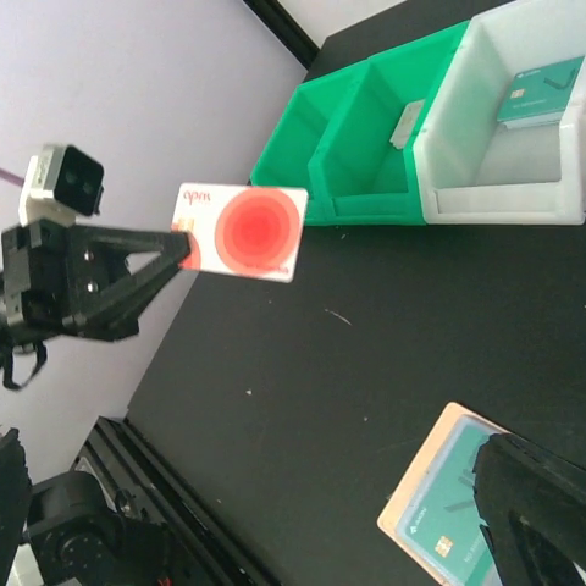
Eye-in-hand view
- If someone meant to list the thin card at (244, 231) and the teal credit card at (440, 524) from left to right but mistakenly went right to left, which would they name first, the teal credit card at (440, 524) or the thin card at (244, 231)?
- The teal credit card.
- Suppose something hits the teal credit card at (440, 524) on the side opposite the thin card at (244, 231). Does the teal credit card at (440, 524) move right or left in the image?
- Left.
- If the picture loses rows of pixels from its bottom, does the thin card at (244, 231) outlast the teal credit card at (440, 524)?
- Yes.
